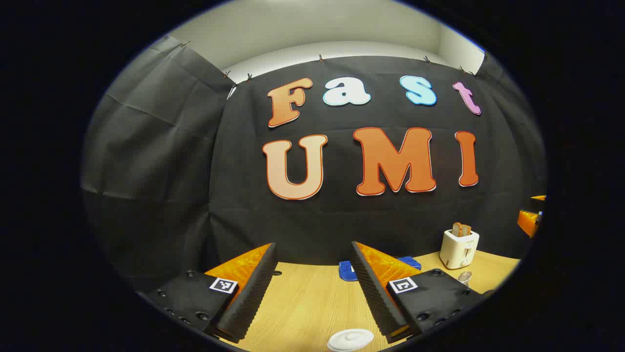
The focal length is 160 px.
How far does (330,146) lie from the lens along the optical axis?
656mm

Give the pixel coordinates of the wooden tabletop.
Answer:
[307,297]

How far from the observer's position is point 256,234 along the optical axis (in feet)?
2.34

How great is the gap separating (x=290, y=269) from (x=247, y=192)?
1.587ft

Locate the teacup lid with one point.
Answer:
(350, 339)

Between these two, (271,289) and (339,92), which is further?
(339,92)

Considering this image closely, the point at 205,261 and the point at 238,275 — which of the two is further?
the point at 205,261

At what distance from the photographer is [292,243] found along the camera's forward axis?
0.68 meters

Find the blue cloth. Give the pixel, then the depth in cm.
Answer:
(347, 270), 56.4 cm

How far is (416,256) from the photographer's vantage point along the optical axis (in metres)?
0.55

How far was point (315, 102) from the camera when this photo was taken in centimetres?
69.9

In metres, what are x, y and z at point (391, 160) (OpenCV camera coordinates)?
(0.320, -0.083, 0.574)

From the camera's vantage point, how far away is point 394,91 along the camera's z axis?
599 millimetres

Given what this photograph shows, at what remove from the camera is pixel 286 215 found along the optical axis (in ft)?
2.25

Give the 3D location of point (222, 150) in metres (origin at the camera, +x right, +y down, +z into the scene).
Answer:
(-0.481, -0.168, 0.719)

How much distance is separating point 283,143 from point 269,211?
14.57 inches

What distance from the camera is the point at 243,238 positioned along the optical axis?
0.70 meters

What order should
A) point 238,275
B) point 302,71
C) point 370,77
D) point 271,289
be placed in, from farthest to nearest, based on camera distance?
point 302,71, point 370,77, point 271,289, point 238,275

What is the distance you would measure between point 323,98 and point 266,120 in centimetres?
32.6

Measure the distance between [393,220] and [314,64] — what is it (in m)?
1.07
